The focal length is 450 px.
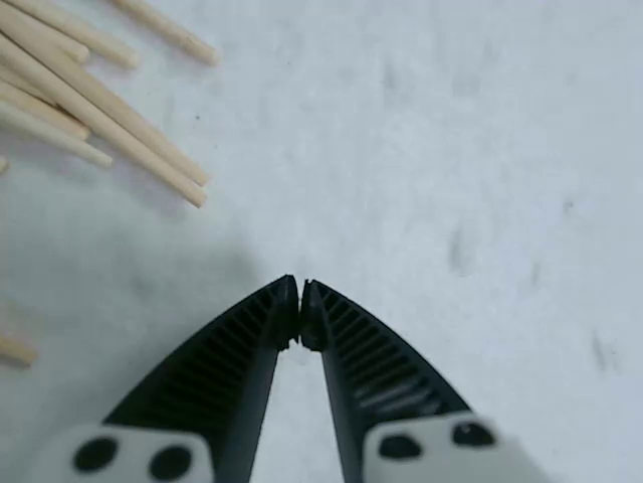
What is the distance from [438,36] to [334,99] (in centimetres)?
5.7

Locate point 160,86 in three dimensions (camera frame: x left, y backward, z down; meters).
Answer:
(0.059, -0.157, -0.054)

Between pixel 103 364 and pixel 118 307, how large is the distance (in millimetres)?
18

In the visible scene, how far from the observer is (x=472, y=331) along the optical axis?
0.194 metres

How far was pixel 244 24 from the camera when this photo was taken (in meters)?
0.168

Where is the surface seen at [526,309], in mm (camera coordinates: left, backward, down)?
(-89, -206, 31)

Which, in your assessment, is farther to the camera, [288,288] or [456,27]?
[456,27]

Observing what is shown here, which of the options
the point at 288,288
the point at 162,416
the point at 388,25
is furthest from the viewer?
the point at 388,25

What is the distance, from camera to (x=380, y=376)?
0.317ft

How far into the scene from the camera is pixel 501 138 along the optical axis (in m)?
0.206

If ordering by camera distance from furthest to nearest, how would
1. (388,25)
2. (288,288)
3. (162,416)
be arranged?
1. (388,25)
2. (288,288)
3. (162,416)

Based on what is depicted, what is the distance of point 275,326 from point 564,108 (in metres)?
0.183

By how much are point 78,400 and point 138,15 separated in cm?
12.6

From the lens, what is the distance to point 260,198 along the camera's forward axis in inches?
6.55

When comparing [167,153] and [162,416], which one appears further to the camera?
[167,153]

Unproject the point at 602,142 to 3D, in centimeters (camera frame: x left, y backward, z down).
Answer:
(-13.5, -22.7, -5.0)

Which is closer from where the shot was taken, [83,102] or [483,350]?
[83,102]

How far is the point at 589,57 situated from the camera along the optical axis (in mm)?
227

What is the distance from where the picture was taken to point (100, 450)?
75mm

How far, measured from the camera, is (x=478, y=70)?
203 mm

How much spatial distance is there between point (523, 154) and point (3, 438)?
0.225 m

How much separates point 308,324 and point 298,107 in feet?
0.295

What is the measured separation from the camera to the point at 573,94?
0.725 ft
